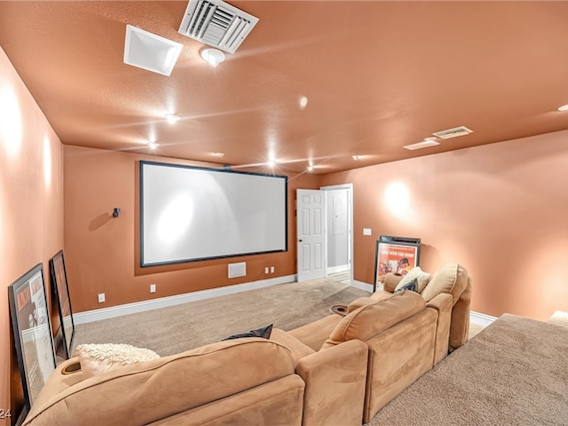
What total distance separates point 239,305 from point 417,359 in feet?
9.59

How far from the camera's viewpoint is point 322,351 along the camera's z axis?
54.1 inches

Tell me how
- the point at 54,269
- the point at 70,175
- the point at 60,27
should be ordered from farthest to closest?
the point at 70,175 → the point at 54,269 → the point at 60,27

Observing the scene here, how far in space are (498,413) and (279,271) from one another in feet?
13.7

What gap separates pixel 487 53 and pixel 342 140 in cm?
183

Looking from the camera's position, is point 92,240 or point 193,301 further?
point 193,301

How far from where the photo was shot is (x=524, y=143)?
130 inches

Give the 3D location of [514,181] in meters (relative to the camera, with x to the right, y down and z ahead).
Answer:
(2.94, -0.41, 3.37)

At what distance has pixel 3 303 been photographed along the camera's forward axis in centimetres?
132

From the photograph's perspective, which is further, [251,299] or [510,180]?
[251,299]

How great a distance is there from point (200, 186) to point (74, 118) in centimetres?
219

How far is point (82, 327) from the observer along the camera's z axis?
3.33 m

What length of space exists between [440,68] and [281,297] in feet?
13.0

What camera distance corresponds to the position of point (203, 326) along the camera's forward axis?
3425mm

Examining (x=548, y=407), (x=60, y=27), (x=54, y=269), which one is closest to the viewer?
(x=60, y=27)

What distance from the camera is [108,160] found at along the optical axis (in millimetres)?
3606

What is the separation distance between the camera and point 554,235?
10.1 feet

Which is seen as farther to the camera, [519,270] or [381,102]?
[519,270]

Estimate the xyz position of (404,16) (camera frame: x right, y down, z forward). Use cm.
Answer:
(56, -92, 122)

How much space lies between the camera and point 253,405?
0.99 m

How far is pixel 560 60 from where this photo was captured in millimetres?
1615

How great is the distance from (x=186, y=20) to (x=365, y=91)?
4.44 feet

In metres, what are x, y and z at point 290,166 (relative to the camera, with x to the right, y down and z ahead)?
(0.13, -0.94, 5.10)
